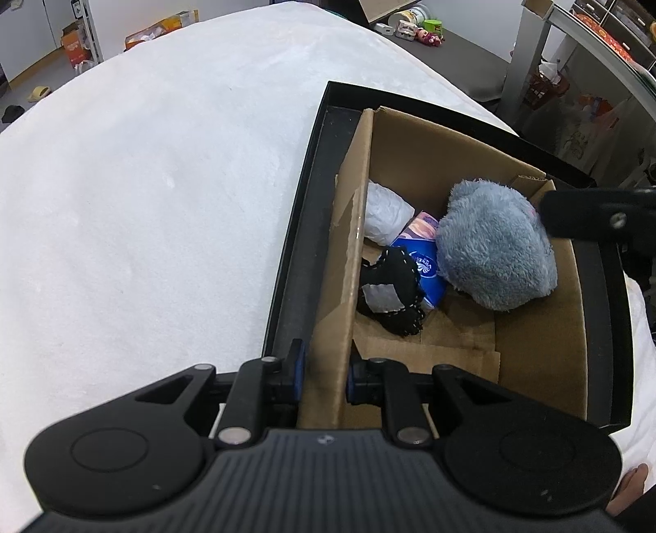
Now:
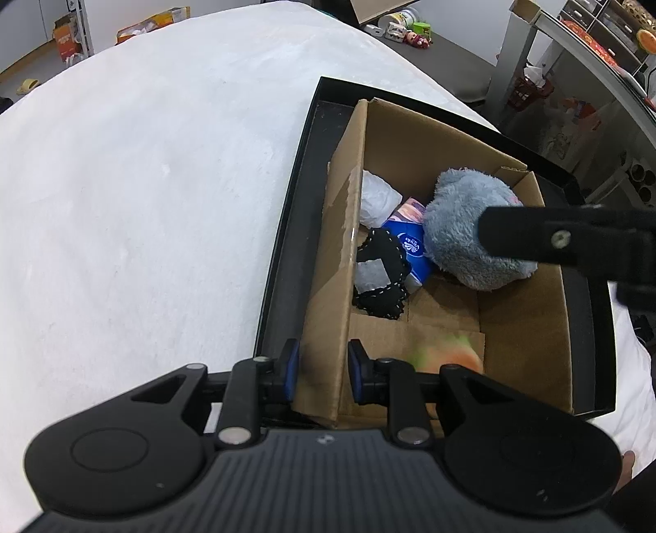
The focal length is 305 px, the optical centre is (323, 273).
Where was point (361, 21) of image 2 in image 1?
[370, 20]
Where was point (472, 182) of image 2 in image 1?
[488, 194]
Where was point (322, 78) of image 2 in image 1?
[330, 83]
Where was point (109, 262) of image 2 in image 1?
[114, 279]
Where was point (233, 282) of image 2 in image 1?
[238, 300]
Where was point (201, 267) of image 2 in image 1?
[206, 284]
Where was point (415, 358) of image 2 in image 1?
hidden
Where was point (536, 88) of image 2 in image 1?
[551, 85]
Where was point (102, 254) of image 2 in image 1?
[106, 271]
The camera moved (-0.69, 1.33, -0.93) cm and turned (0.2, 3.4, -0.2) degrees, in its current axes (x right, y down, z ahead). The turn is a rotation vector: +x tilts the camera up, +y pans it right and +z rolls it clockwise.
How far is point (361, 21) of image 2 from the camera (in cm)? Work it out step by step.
Match in image 1: (370, 20)
Lens distortion: too large to triangulate
Estimated depth ≈ 51.9 cm
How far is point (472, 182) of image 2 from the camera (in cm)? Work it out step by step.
Match in image 1: (488, 194)
Lens distortion: too large to triangulate
Estimated depth ≈ 18.3 cm
